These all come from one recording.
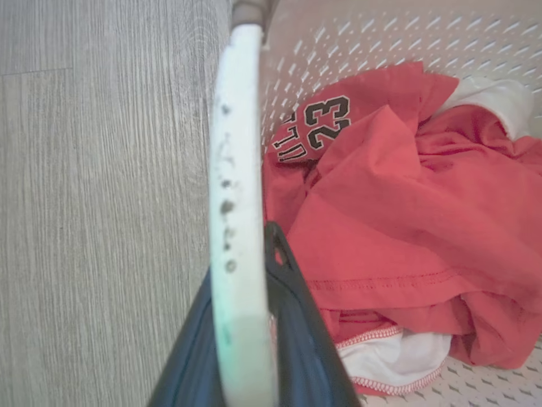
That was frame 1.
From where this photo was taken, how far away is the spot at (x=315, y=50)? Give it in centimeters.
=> 15.2
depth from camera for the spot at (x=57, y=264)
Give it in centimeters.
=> 20.0
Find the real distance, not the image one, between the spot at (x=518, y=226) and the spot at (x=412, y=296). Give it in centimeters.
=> 8.7
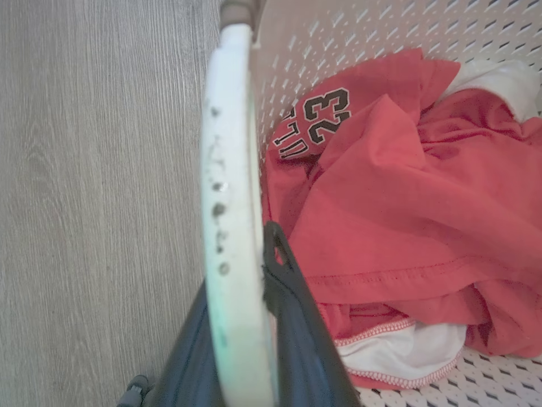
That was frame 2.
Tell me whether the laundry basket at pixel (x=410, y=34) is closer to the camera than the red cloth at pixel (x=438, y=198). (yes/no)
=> No
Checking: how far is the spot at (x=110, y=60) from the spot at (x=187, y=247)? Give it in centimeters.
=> 26.7
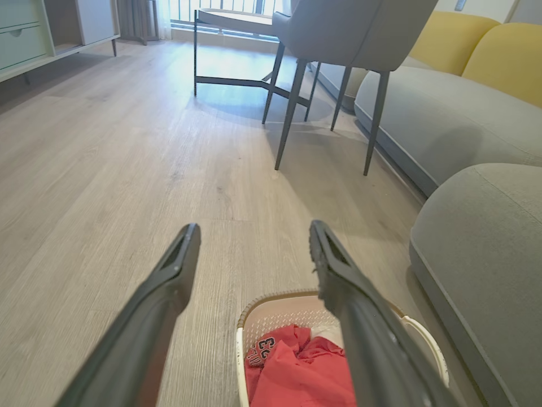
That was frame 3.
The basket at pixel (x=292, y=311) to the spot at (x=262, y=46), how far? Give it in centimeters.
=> 326.6
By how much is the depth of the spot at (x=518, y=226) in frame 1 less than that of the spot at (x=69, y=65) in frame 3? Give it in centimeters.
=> 164.3
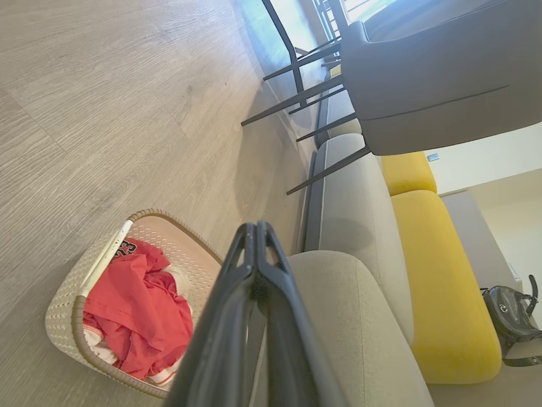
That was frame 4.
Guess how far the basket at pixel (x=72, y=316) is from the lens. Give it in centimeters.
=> 29.8
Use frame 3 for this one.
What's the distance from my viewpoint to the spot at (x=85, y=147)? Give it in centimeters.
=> 105.1
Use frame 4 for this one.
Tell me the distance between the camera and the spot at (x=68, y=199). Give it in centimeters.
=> 45.6
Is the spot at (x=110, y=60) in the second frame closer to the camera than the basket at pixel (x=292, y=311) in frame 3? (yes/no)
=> Yes
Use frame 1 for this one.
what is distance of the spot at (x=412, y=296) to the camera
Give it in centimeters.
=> 15.9
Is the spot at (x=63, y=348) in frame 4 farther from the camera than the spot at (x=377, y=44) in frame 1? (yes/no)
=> Yes
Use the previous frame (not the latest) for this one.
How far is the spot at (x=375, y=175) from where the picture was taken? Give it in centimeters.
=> 118.7
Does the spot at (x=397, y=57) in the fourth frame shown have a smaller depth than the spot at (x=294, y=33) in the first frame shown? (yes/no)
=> No
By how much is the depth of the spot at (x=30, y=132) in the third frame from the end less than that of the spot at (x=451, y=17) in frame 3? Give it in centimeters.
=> 141.8
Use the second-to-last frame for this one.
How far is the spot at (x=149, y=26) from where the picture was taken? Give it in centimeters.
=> 261.3
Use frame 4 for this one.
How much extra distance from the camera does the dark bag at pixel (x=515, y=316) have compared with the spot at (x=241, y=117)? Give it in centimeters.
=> 55.6
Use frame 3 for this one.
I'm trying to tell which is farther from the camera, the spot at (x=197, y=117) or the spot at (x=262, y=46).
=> spot at (x=262, y=46)
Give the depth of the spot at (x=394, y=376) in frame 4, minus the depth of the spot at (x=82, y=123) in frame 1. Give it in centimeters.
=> 41.1
